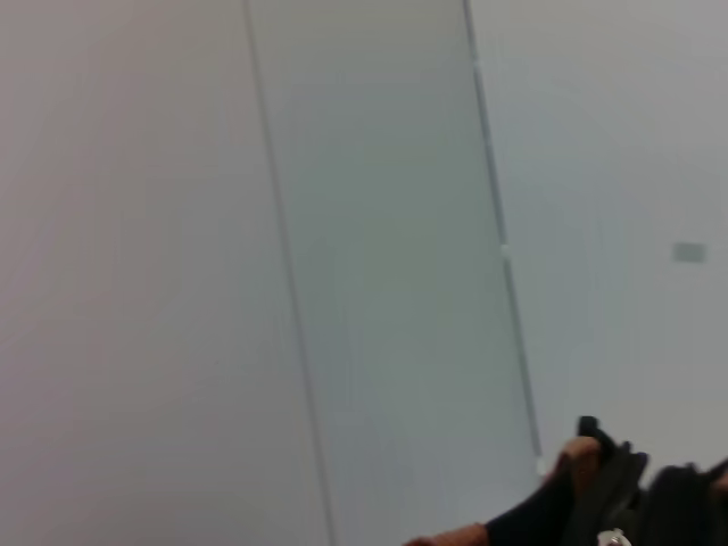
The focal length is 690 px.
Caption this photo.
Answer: A blurry, tilted view of a pale panelled surface with a dark and brown object at the lower right.
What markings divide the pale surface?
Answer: slanted grey lines
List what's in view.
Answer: pale panels, small grey rectangle, dark and brown object
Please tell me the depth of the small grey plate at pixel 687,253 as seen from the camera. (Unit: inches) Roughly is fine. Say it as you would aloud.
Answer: twenty-eight inches
